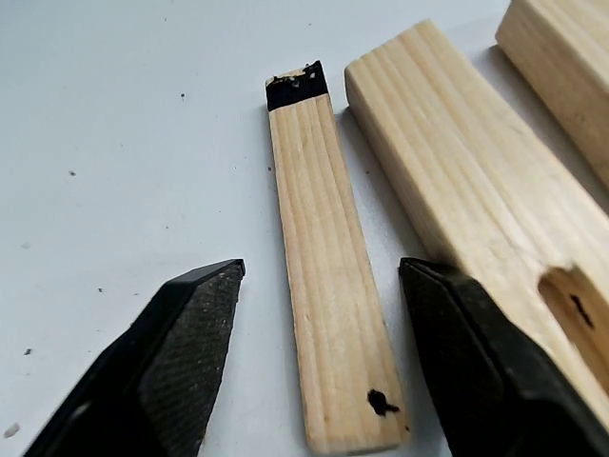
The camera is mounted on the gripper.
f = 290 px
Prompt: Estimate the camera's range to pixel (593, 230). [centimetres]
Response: Approx. 7.7 cm

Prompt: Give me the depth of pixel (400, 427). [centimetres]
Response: Approx. 7.3 cm

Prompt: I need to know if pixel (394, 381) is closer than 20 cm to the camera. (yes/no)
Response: Yes

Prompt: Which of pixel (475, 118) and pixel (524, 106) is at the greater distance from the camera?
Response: Pixel (524, 106)

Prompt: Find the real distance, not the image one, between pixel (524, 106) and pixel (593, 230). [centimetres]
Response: Approx. 6.9 cm

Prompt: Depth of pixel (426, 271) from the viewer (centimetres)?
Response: Approx. 8.2 cm

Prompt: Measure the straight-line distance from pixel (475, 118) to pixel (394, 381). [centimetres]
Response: Approx. 8.7 cm

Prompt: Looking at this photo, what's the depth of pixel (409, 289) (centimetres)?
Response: Approx. 8.9 cm

